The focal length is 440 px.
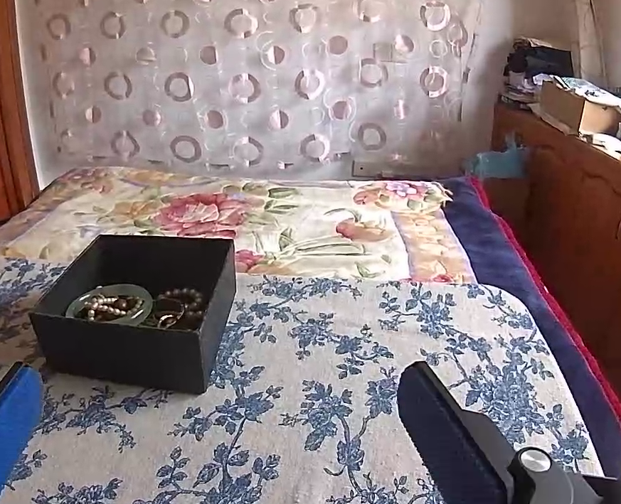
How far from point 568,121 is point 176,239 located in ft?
5.507

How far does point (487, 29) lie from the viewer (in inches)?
73.67

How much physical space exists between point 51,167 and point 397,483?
2474 mm

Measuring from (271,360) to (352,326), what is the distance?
7.8 cm

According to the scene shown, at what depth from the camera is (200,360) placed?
0.876 ft

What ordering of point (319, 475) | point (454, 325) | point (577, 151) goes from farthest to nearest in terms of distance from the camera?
point (577, 151), point (454, 325), point (319, 475)

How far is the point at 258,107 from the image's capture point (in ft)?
6.720

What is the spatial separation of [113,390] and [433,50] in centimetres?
209.0

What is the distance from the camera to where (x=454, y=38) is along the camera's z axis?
6.171 feet

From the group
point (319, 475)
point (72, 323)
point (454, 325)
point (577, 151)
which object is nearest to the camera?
point (319, 475)

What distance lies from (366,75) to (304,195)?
94.9 cm

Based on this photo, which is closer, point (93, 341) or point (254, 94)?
point (93, 341)

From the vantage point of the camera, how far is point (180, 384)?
0.278 meters

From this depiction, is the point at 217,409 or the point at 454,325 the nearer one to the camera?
the point at 217,409

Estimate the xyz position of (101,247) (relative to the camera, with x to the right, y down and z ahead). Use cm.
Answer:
(-18.6, -0.4, 36.0)

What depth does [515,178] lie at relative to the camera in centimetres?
173.6

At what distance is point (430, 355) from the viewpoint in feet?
1.084

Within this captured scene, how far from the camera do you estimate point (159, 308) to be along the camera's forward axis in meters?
0.346

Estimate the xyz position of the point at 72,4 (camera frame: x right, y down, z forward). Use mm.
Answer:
(-1143, -1276, 1719)

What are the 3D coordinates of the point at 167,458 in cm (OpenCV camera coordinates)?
(-8.1, 12.6, 23.2)

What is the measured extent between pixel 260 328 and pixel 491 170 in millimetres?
1647

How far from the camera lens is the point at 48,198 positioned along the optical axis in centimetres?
121.5

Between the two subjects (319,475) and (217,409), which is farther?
(217,409)
